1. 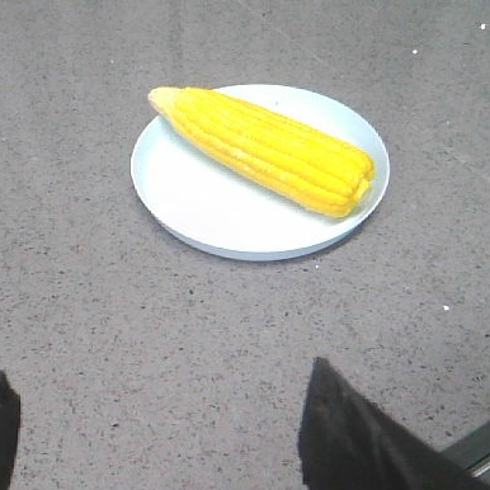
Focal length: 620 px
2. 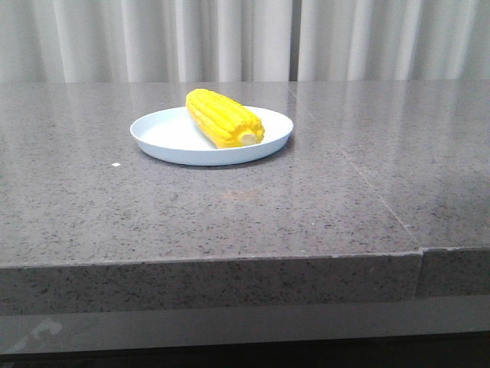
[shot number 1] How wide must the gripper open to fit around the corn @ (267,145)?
0.049 m or so.
